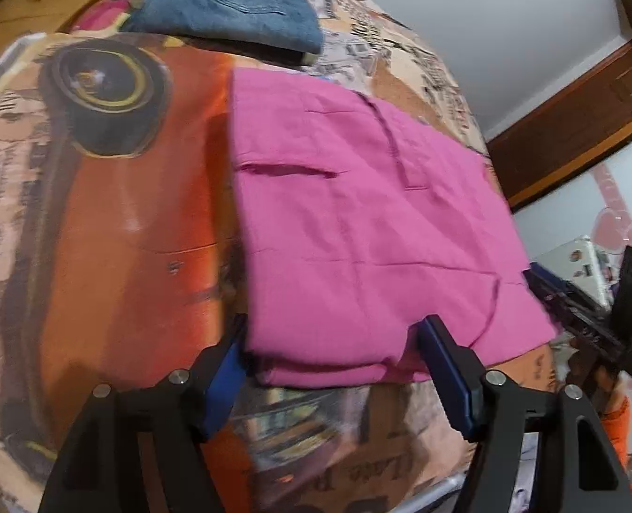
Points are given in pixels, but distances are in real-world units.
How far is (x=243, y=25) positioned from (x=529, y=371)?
1.381 ft

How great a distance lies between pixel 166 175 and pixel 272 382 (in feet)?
0.447

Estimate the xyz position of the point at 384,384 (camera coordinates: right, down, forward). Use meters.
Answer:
(0.028, 0.055, 0.112)

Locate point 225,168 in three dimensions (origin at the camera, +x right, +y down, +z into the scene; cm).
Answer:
(-5.7, -5.4, 16.8)

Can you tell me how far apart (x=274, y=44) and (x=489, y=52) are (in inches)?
77.17

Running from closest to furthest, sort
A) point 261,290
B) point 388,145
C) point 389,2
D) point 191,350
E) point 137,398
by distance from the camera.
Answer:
point 137,398, point 261,290, point 191,350, point 388,145, point 389,2

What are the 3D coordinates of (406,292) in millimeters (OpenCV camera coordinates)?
(39, 16, 120)

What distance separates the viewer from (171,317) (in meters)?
0.123

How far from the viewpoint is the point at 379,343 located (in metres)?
0.103

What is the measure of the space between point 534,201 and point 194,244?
5.339 ft

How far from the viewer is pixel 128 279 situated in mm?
122

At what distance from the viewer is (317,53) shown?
286 millimetres

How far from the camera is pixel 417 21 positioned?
1201 millimetres

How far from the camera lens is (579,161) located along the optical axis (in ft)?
2.957

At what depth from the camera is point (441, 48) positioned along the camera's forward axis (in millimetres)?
1362

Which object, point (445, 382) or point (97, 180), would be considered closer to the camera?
point (445, 382)

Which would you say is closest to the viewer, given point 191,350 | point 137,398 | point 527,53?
point 137,398

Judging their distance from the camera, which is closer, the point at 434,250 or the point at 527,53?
the point at 434,250

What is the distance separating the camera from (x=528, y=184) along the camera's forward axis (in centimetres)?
171.5

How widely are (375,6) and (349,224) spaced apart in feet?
2.697

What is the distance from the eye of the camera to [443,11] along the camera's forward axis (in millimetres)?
1097

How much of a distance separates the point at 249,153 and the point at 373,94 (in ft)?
0.856

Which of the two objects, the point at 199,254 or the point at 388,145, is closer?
the point at 199,254
